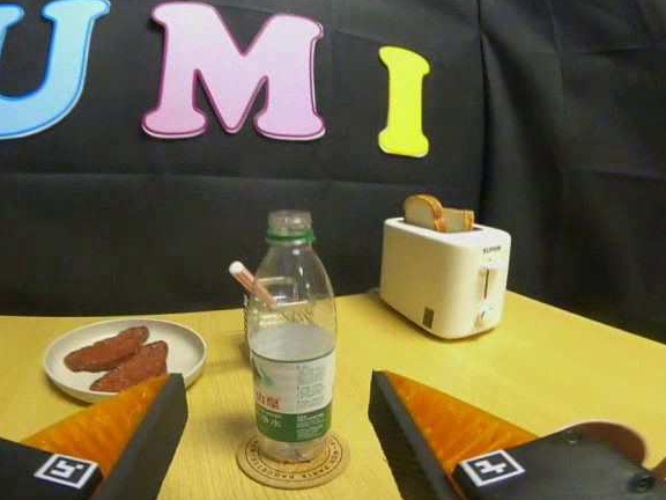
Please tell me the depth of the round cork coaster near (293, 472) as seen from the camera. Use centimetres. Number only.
23.8

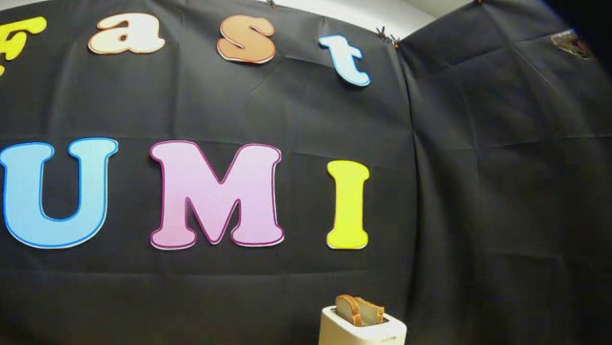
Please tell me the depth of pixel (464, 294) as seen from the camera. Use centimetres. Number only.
90.2

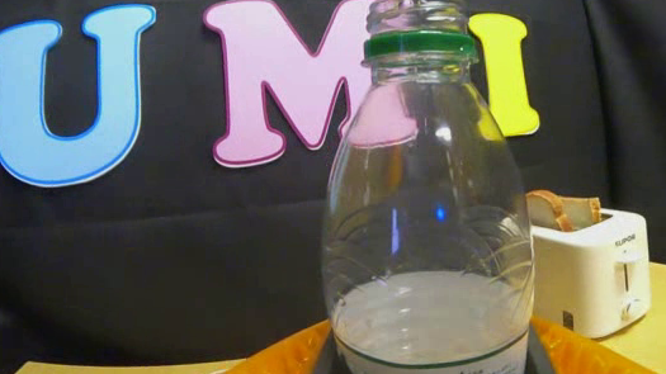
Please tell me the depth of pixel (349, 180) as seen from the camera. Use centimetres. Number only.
10.7

